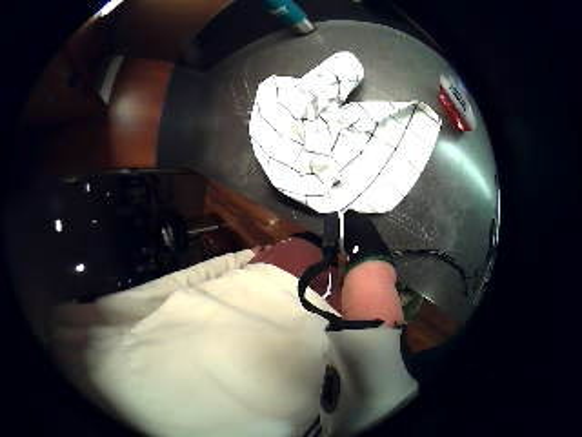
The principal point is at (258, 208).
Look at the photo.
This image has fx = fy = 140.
### Please tell me the depth of the spot at pixel (250, 82) as seen from the camera. (Unit: mm) Reply in plain English.
Depth: 355 mm.

### closer to camera: the spot at pixel (217, 142) or the spot at pixel (262, 157)? Reply in plain English.
The nearer one is the spot at pixel (262, 157).

### Estimate how far from the lens the spot at pixel (206, 142) is. (Unit: mm) Reply in plain English.
It's roughly 543 mm from the lens.

### is the spot at pixel (266, 132) more distant from the lens than the spot at pixel (250, 155)
(yes/no)
No.

### Depth to the spot at pixel (264, 111), please. (Unit: mm) Reply in plain English.
Close to 271 mm.

